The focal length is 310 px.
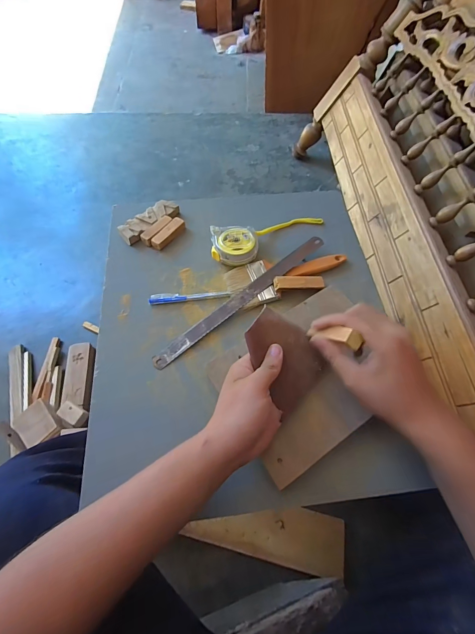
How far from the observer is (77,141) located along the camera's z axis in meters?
1.316

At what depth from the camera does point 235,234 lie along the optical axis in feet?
1.528

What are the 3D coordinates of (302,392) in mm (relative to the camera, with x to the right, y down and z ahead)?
(75, 85, 360)

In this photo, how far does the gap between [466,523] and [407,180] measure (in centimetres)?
75.8

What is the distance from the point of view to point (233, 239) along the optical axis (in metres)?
0.457

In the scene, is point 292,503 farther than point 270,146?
No

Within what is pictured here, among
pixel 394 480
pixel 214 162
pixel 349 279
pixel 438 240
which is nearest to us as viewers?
pixel 394 480

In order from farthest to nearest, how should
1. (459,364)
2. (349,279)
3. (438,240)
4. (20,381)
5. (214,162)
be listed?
(214,162) → (20,381) → (438,240) → (459,364) → (349,279)

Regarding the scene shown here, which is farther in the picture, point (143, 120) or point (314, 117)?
point (143, 120)

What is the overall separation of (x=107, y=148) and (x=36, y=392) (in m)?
1.035

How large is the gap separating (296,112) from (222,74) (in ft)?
2.629

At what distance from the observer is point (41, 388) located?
84.7 cm

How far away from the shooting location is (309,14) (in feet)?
3.777

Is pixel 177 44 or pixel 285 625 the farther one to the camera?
pixel 177 44

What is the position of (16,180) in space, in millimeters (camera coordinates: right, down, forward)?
(-892, -556, 1220)

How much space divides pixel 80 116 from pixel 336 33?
3.801 ft

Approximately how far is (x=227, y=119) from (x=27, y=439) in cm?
142.9

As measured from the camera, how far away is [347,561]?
2.300 ft

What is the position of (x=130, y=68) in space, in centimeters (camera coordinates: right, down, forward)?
(-68.6, -160.7, 190.9)

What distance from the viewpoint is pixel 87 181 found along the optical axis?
118.1 centimetres

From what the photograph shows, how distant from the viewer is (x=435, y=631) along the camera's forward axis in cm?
34.3

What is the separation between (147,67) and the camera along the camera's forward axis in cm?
192.0

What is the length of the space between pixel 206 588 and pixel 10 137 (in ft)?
5.860
